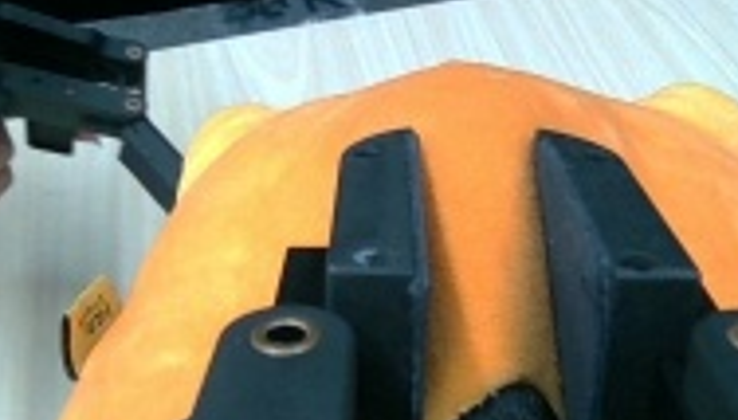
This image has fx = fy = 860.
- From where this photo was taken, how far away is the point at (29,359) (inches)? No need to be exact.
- 16 in
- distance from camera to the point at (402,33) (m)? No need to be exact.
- 0.53 m
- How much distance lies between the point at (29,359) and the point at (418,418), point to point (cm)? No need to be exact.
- 36 cm
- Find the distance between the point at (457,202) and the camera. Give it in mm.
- 93 mm
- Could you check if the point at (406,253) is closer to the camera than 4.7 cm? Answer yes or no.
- No
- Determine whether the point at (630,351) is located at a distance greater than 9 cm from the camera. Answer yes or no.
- No
